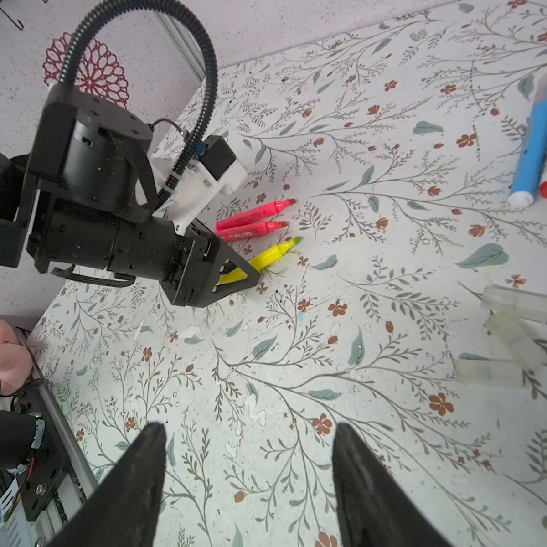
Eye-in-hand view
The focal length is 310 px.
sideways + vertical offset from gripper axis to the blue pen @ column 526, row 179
right: 22.3 centimetres / up: 3.6 centimetres
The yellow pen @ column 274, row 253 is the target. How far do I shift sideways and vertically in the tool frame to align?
right: 3.3 centimetres / down: 5.9 centimetres
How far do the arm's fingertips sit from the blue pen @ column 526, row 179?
29.0 centimetres
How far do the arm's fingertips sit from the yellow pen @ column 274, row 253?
26.8 centimetres
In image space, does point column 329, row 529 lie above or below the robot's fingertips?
below
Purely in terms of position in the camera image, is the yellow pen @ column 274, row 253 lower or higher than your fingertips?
higher
